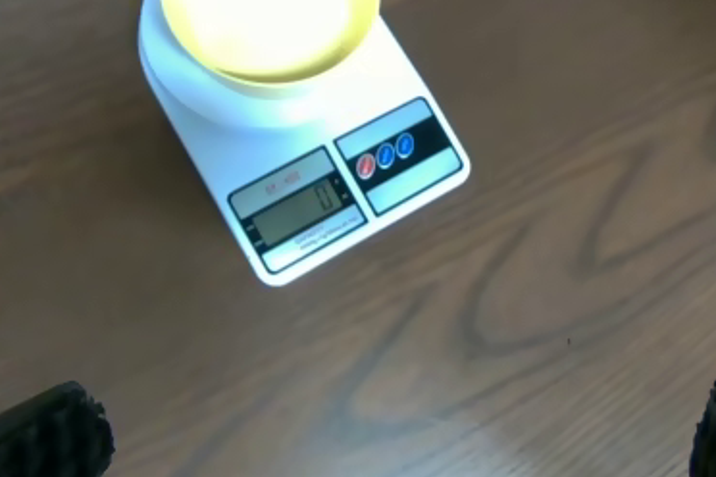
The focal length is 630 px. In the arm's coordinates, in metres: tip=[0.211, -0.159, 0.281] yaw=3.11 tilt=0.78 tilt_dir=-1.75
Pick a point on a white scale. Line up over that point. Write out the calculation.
White scale: at (322, 172)
Where the gripper would land: (331, 415)
Gap right in the image ≈ -0.013 m
Gap up in the image ≈ 0.142 m
Image right, in the arm's axes = (cos(yaw), sin(yaw)) = (cos(3.11), sin(3.11)) = (-1.000, 0.032)
Image up, in the arm's axes = (-sin(yaw), cos(yaw)) = (-0.032, -1.000)
Move = gap right · image right + gap up · image up = -0.013 · (-1.000, 0.032) + 0.142 · (-0.032, -1.000) = (0.008, -0.142) m
Target = tip + move = (0.211, -0.159) + (0.008, -0.142) = (0.219, -0.301) m
Distance to move = √(0.008² + (-0.142)²) = 0.142 m
Lined up before moving (within 0.02 m)? 0.142 ≥ 0.02, so no
